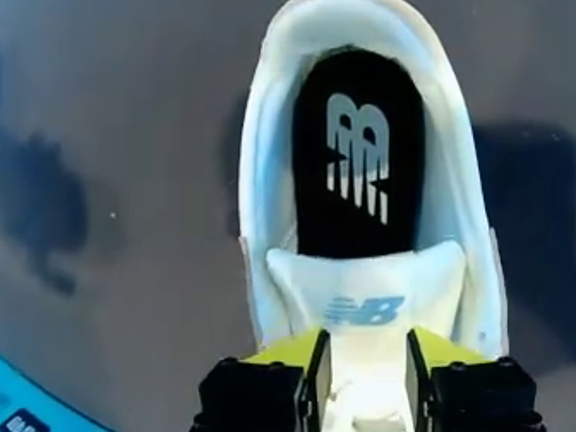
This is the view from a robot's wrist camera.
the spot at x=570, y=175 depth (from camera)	17.1 centimetres
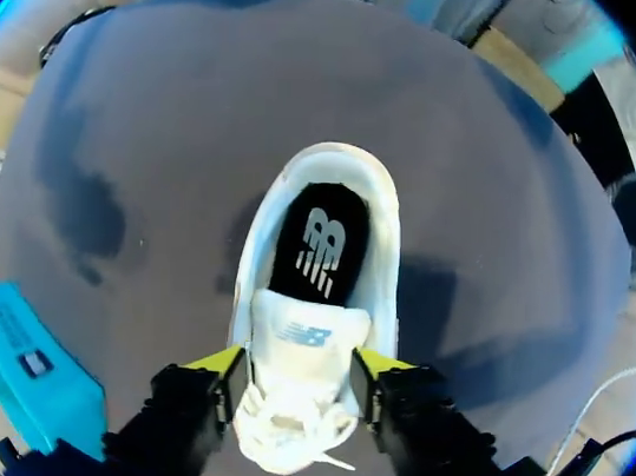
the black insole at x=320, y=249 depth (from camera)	17.2 centimetres
